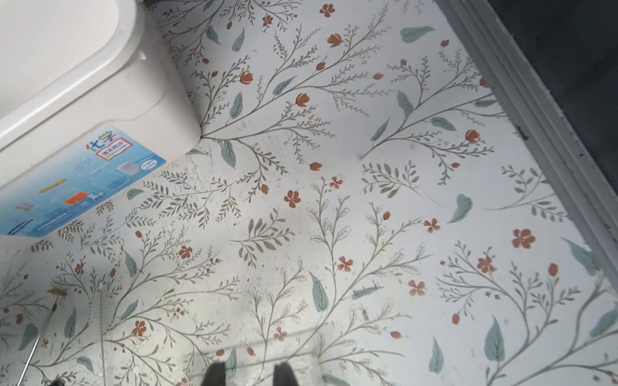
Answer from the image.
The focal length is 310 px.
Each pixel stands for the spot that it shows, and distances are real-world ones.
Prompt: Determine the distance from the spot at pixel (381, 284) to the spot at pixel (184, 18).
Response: 38.7 centimetres

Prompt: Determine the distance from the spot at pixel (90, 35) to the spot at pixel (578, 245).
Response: 53.3 centimetres

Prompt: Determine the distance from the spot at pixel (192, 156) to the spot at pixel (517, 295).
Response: 32.9 centimetres

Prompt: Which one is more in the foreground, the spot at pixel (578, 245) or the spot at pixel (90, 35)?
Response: The spot at pixel (578, 245)

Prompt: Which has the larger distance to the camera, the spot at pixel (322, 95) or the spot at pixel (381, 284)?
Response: The spot at pixel (322, 95)

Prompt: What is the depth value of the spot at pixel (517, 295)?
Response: 28.4 centimetres

